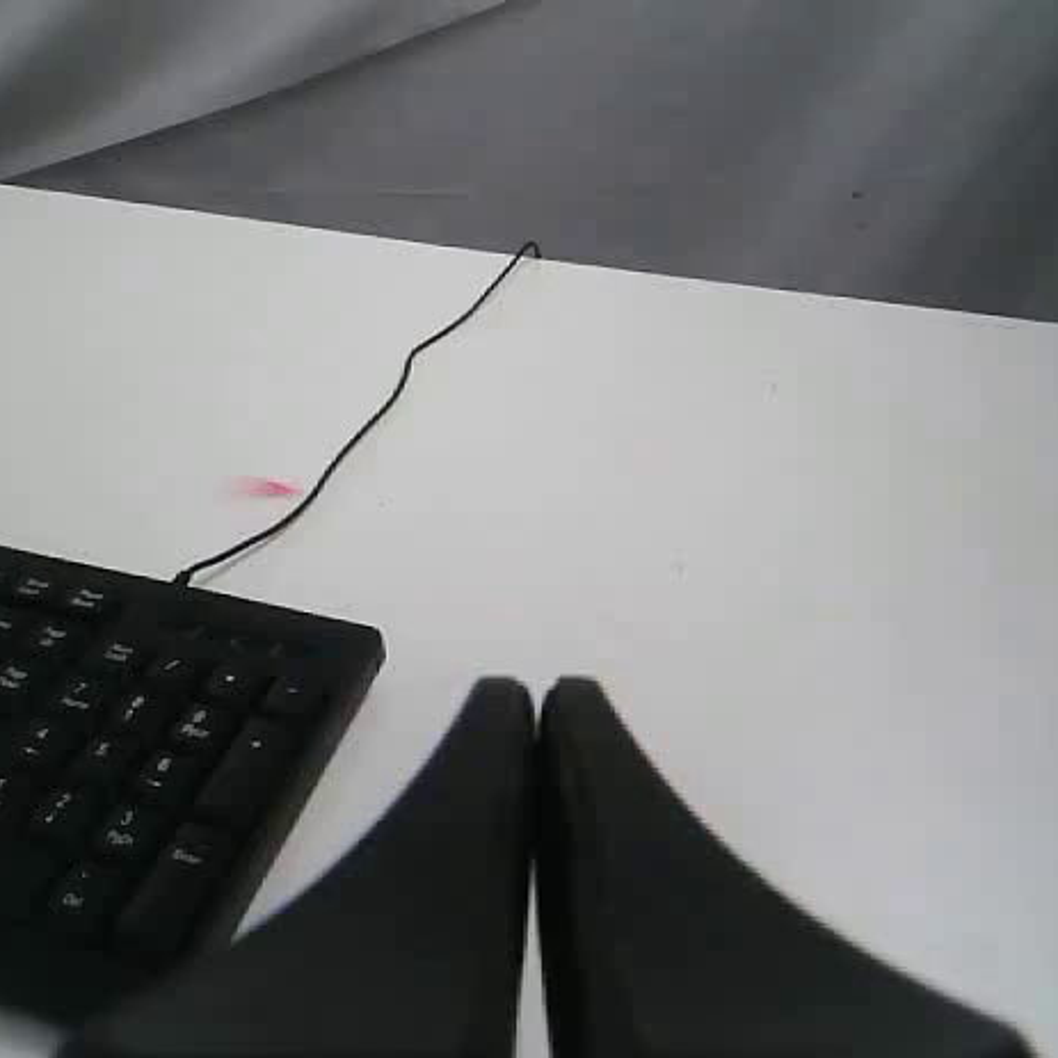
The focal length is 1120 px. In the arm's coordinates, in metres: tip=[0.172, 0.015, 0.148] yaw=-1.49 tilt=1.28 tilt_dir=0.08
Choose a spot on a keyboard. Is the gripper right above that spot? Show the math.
Keyboard: at (46, 732)
Where the gripper would land: below the image
Error right in the image ≈ -0.130 m
Error up in the image ≈ 0.143 m
Image right, in the arm's axes = (cos(yaw), sin(yaw)) = (cos(-1.49), sin(-1.49)) = (0.081, -0.997)
Image up, in the arm's axes = (-sin(yaw), cos(yaw)) = (0.997, 0.081)
Move = error right × image right + error up × image up = -0.130 × (0.081, -0.997) + 0.143 × (0.997, 0.081) = (0.132, 0.141) m
New position = tip + move = (0.172, 0.015) + (0.132, 0.141) = (0.304, 0.156) m
Distance to move = √(0.132² + 0.141²) = 0.193 m
Lined up (within 0.02 m)? 0.193 ≥ 0.02, so no
